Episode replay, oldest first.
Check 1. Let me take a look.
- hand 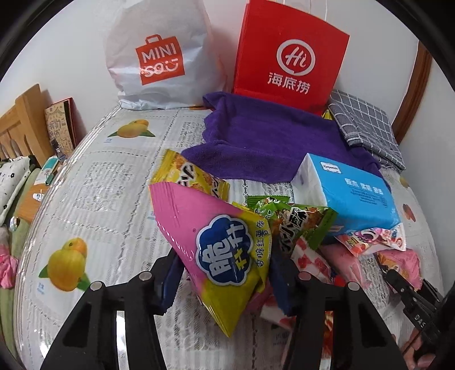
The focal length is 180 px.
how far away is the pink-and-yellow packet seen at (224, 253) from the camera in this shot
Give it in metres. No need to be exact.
0.09
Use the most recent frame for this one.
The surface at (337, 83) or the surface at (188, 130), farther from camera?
surface at (337, 83)
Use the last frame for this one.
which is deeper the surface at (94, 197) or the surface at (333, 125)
surface at (333, 125)
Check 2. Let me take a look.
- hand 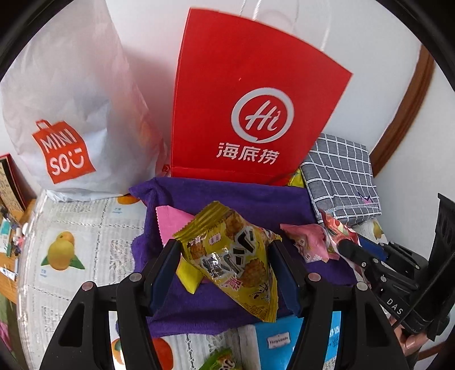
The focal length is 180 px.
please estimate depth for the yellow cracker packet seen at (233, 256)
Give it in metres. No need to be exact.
0.09
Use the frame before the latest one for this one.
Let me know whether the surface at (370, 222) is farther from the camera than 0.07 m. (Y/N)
Y
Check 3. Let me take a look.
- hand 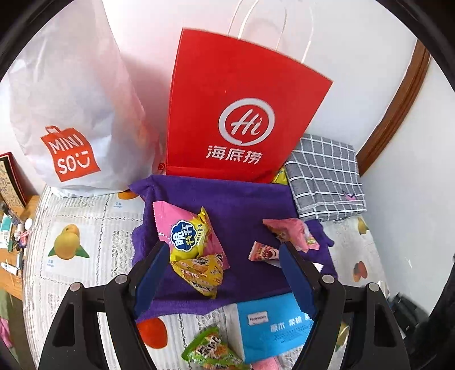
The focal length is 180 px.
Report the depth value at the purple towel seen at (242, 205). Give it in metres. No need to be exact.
0.34
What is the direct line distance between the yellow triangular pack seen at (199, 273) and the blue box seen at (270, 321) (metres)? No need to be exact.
0.11
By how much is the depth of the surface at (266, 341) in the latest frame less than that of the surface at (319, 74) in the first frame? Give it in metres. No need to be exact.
0.11
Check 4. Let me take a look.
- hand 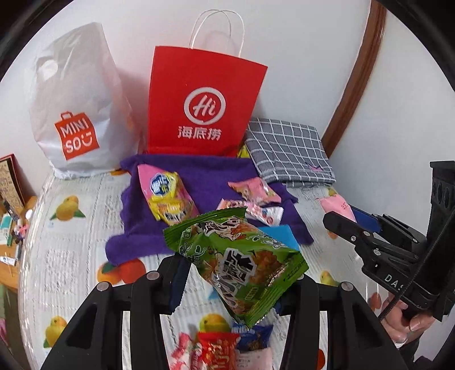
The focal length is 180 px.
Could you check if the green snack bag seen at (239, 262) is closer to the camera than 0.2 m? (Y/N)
Y
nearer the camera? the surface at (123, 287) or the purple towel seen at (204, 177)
surface at (123, 287)
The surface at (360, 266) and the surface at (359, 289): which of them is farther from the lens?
surface at (360, 266)
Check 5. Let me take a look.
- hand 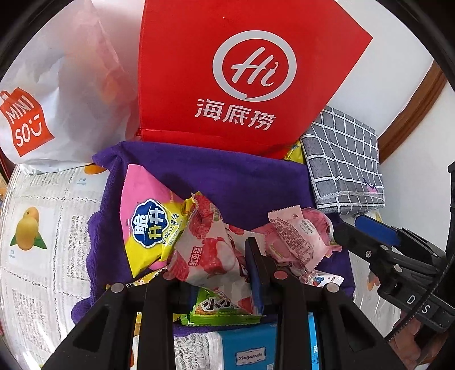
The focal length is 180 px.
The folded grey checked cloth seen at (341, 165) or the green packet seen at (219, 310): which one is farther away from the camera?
folded grey checked cloth
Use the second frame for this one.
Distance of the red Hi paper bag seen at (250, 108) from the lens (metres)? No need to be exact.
0.19
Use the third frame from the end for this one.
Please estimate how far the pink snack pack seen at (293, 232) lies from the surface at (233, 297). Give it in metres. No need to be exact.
0.14
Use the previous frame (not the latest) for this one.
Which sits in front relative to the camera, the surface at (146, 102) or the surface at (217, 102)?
surface at (217, 102)
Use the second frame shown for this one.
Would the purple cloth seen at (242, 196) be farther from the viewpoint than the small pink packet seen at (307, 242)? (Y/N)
Y
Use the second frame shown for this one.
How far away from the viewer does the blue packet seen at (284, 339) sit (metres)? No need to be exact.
0.13
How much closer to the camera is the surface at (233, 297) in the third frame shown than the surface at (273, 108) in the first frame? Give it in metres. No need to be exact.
0.11
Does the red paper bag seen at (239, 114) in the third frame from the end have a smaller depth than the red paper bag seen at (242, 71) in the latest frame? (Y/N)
N
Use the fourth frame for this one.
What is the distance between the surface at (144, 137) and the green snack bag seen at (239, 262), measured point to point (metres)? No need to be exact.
0.43
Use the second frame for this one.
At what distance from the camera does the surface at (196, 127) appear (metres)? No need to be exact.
0.21
